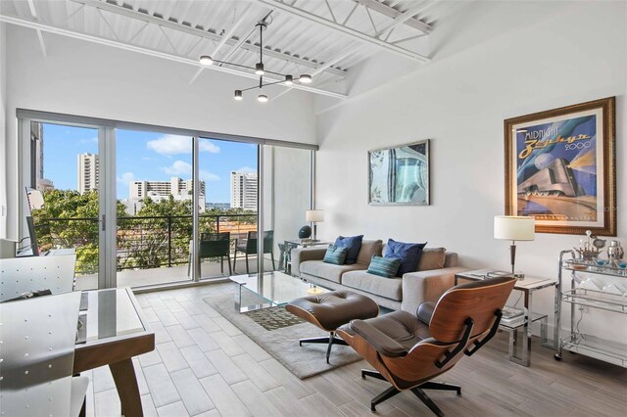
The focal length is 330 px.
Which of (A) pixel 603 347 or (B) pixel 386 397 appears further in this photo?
(A) pixel 603 347

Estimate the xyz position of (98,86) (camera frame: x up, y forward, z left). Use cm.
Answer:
(172, 470, 303)

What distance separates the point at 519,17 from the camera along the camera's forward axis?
11.3 ft

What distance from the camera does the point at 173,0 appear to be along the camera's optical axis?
3754mm

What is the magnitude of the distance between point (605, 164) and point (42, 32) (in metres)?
6.48

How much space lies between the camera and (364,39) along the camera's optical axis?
3.73m

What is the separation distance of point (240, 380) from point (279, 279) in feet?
6.49

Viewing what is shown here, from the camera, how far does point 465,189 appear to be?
4.07 metres

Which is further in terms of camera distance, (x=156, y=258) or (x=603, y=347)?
(x=156, y=258)

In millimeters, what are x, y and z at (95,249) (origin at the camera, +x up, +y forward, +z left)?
(-586, 4809, 3144)

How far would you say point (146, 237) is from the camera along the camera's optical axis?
5246 mm

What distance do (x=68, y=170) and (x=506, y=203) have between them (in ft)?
18.4

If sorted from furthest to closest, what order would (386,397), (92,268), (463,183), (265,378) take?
1. (92,268)
2. (463,183)
3. (265,378)
4. (386,397)

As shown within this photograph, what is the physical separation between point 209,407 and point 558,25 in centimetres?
444

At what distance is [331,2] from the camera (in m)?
3.86

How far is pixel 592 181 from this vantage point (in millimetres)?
2986

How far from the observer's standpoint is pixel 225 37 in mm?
3887

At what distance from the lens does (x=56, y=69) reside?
4.43 metres

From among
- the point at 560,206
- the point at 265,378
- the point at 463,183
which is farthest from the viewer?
the point at 463,183

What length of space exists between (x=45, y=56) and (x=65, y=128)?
93cm

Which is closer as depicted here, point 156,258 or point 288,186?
point 156,258

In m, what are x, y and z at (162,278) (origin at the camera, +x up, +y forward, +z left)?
(-1.13, 5.37, 2.44)

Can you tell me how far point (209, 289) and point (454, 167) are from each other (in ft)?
13.2
